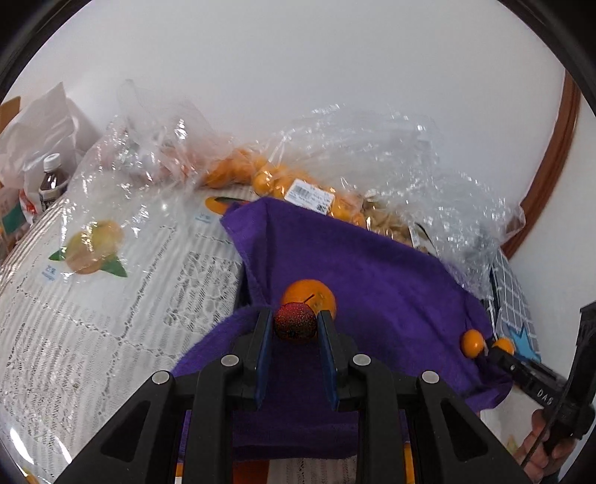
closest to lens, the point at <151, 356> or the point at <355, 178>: The point at <151, 356>.
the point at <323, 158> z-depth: 313 mm.
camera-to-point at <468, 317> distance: 257 mm.
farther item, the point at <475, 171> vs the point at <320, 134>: The point at <475, 171>.
